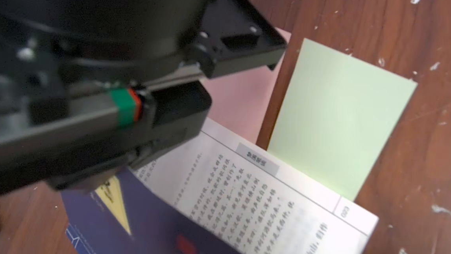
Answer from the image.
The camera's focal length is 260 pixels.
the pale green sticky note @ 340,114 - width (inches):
2.3
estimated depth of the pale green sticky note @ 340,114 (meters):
0.144
